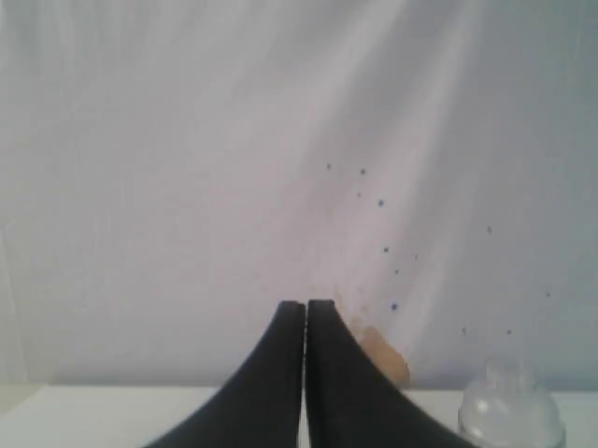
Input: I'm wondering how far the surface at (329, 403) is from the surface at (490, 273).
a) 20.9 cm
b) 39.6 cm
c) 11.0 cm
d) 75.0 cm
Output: d) 75.0 cm
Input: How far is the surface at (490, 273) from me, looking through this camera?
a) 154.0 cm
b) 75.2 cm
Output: b) 75.2 cm
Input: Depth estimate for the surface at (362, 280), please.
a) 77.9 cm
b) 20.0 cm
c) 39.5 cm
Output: a) 77.9 cm
